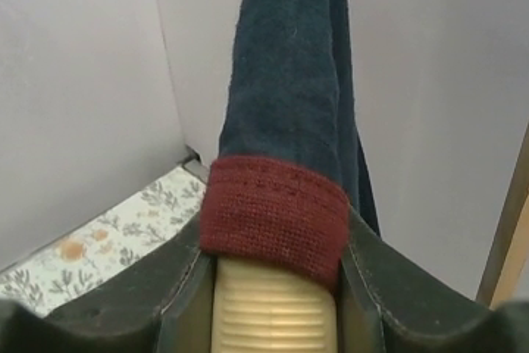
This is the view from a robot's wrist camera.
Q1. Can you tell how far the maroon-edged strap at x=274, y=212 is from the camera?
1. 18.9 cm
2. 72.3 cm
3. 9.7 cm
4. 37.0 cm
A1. 3

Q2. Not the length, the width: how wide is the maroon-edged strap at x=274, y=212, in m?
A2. 0.017 m

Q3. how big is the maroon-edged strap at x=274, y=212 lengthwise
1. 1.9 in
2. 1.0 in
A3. 2

